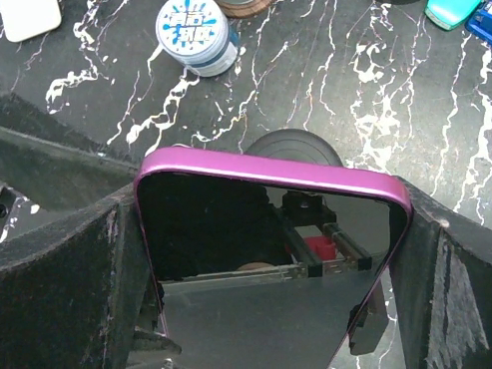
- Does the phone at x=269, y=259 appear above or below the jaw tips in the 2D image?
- Below.
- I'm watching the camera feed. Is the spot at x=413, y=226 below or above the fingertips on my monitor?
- Below.
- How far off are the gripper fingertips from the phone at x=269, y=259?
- Around 32 mm.
